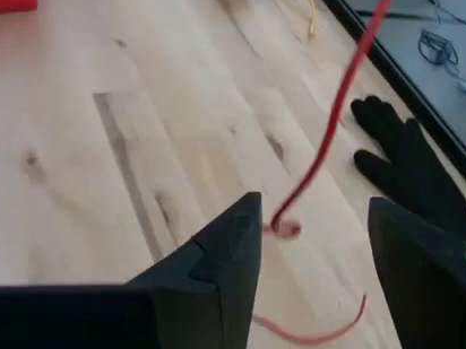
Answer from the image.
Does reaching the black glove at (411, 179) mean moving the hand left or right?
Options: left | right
right

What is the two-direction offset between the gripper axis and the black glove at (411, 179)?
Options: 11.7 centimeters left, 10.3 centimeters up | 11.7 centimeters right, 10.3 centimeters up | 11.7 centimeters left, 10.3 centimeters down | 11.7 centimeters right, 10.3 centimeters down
11.7 centimeters right, 10.3 centimeters down

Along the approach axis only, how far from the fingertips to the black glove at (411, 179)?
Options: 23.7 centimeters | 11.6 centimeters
23.7 centimeters

